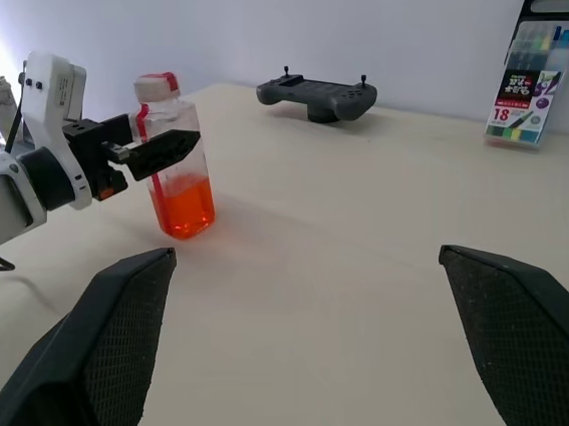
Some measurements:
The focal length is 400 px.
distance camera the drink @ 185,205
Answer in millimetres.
391mm
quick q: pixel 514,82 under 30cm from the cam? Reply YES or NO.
NO
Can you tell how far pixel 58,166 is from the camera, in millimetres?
286mm
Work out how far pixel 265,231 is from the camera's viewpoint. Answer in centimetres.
41.4cm
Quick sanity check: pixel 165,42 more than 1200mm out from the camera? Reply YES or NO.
NO
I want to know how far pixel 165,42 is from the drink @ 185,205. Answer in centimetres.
70.8cm
